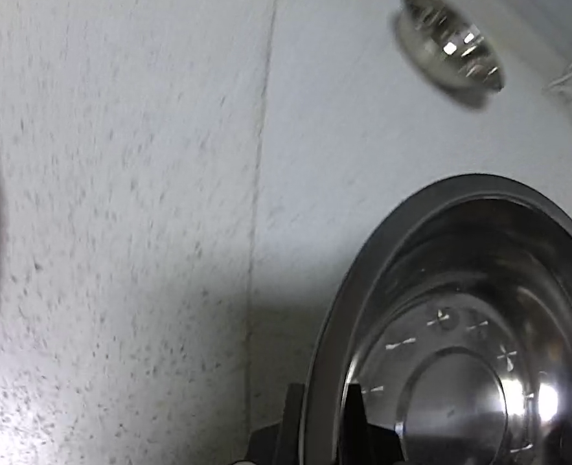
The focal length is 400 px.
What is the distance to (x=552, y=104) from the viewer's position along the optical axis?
0.49 metres

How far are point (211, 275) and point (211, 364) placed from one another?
0.04 metres

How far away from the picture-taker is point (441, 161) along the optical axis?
0.926 ft

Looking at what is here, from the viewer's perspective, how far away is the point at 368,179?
240mm

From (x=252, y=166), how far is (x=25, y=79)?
0.449 ft

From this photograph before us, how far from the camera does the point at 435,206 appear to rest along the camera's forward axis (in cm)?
12.5

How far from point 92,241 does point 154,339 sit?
0.164ft

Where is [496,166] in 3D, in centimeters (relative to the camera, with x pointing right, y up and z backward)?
(18.8, 6.6, -32.3)

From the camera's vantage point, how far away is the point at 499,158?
33.0cm

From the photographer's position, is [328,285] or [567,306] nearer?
[567,306]

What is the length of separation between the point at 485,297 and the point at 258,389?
0.11 meters

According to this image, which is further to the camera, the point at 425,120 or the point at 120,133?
the point at 425,120

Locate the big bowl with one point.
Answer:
[468,373]

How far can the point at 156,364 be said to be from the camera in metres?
0.15

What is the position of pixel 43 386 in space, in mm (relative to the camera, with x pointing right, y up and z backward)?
(-98, -56, -128)

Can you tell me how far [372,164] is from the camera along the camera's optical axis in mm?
246

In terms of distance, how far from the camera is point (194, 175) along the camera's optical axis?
190 millimetres
